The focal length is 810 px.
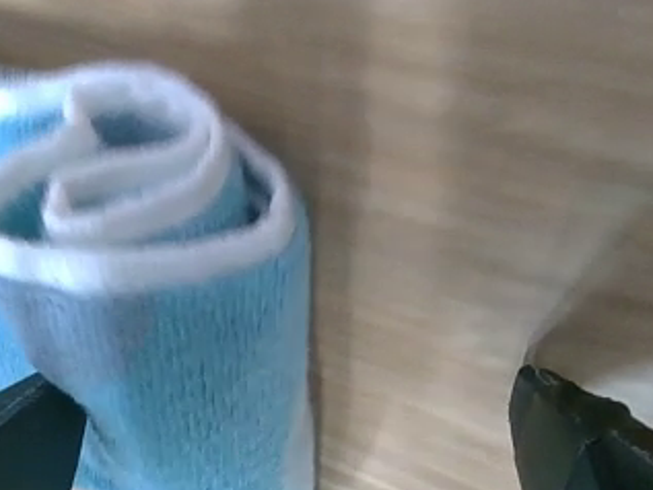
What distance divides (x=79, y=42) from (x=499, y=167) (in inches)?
3.37

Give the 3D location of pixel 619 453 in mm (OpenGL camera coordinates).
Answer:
(36, -26, -100)

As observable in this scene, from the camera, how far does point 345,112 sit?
13.5 centimetres

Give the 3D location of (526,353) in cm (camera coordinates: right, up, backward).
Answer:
(3.6, -2.0, -14.6)

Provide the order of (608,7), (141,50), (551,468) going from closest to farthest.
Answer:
1. (608,7)
2. (551,468)
3. (141,50)

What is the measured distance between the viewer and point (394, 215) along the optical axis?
0.469 ft

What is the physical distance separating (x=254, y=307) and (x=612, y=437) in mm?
58

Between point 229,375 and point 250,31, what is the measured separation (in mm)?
58

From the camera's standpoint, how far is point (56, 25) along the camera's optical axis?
15.8cm

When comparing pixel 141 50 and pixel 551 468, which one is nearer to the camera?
pixel 551 468

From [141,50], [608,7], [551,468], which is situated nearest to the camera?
[608,7]

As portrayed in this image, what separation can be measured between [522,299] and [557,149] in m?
0.03

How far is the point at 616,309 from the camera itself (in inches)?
5.16

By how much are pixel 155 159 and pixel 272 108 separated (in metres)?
0.03

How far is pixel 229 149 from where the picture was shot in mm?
133

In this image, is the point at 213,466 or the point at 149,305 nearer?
the point at 149,305

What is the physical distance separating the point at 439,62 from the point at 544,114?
17 millimetres

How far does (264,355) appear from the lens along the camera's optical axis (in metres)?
0.14

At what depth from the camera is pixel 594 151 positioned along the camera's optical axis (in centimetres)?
11.7

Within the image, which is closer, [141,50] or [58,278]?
[58,278]

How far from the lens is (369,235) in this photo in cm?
14.9

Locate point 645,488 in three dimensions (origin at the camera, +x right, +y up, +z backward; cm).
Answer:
(3.6, -2.8, -9.1)

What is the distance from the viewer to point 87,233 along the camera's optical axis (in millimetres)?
118
